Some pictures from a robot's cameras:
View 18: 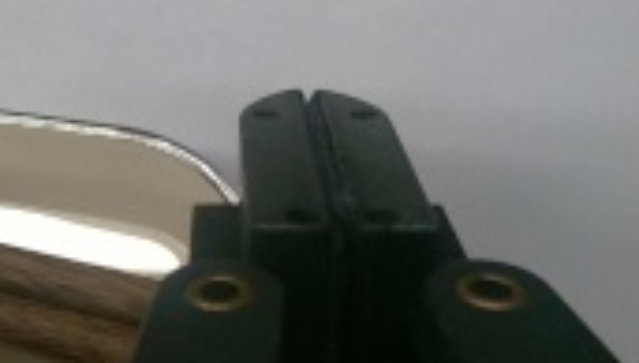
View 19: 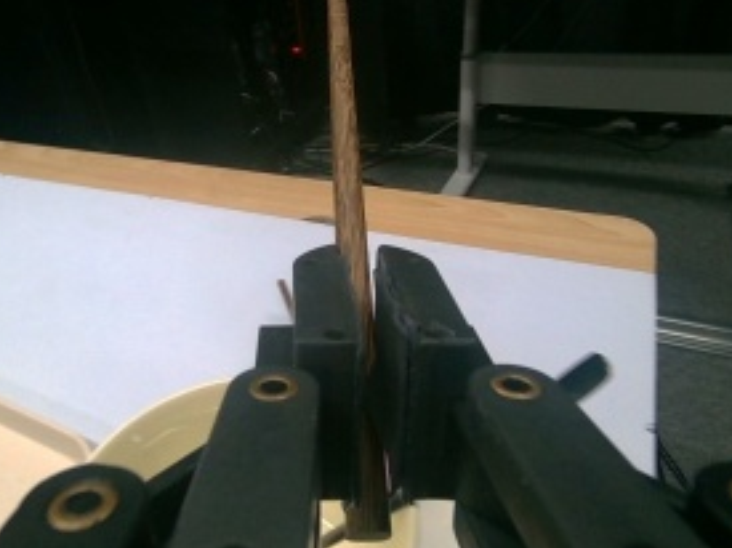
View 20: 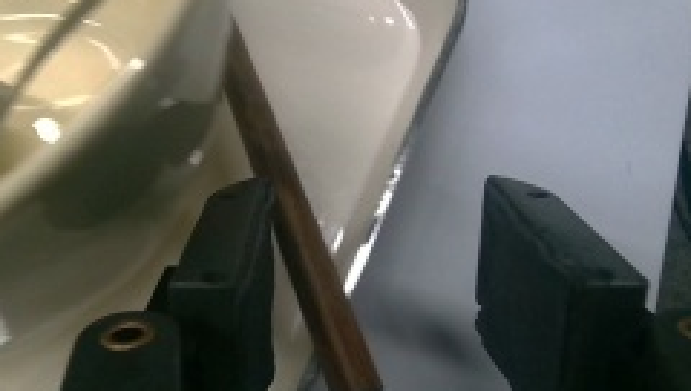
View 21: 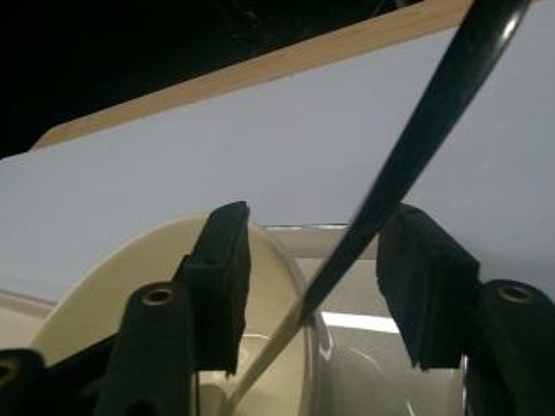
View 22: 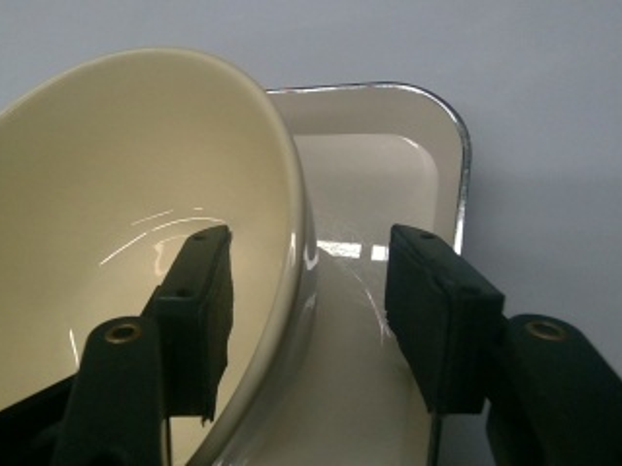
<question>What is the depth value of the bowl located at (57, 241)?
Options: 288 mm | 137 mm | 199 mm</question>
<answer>137 mm</answer>
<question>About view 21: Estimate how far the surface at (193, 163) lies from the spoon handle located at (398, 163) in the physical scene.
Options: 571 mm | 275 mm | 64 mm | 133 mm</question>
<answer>275 mm</answer>
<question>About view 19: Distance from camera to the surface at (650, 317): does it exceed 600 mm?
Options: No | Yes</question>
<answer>No</answer>
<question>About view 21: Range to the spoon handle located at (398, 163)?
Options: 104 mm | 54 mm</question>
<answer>54 mm</answer>
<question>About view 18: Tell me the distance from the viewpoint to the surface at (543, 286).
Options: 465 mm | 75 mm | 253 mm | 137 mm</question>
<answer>75 mm</answer>
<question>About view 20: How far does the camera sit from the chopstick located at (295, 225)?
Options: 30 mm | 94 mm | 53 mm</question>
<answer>94 mm</answer>
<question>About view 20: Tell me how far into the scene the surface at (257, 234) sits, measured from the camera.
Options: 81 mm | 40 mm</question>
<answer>81 mm</answer>
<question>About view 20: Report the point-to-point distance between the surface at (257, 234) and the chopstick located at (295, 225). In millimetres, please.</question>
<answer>13 mm</answer>
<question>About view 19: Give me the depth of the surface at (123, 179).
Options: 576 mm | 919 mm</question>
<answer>576 mm</answer>
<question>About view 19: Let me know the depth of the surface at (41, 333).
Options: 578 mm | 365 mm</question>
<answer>365 mm</answer>
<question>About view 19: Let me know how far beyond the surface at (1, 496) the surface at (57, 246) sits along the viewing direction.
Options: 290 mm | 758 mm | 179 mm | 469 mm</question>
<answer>179 mm</answer>
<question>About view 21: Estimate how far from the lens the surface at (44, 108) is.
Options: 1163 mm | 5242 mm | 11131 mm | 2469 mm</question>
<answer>1163 mm</answer>
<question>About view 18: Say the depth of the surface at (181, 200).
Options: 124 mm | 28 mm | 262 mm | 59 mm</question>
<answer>124 mm</answer>
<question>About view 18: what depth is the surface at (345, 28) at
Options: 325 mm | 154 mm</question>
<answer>154 mm</answer>
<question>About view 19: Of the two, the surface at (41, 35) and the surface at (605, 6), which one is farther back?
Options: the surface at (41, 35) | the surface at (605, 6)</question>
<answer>the surface at (605, 6)</answer>
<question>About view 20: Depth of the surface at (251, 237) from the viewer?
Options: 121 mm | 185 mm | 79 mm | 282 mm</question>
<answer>79 mm</answer>
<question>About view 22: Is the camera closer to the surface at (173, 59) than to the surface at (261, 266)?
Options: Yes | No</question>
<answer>Yes</answer>
